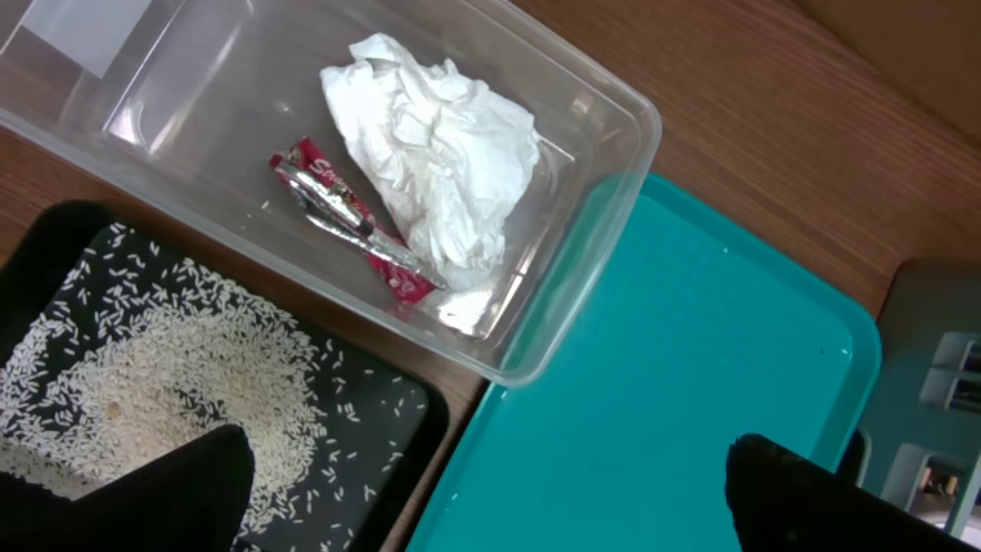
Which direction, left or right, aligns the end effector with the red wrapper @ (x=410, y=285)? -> left
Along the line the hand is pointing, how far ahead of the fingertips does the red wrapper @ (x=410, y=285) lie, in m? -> 0.23m
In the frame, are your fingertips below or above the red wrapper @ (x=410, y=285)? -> below
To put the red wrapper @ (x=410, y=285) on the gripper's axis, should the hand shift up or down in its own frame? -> down
